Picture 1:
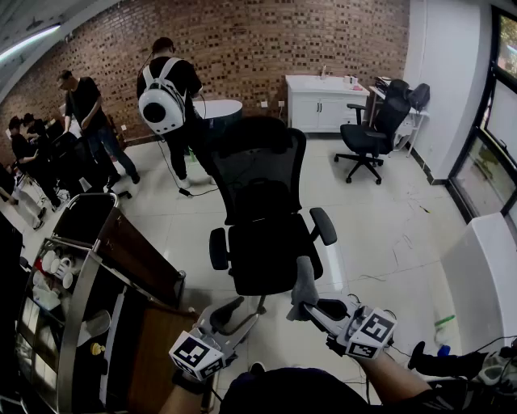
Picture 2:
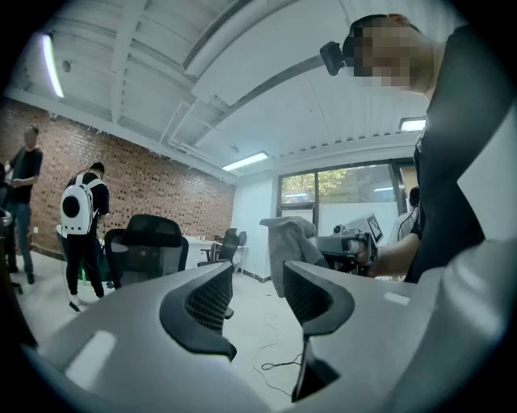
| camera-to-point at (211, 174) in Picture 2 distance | 3.19 metres |
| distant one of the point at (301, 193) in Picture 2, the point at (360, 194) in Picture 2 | the point at (301, 193) in Picture 2 |
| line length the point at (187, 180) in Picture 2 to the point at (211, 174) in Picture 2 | 0.72 metres |
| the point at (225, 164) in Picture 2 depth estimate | 3.07 metres |
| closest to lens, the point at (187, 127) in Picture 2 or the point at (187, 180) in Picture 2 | the point at (187, 127) in Picture 2 |
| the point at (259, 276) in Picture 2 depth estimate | 2.61 metres |
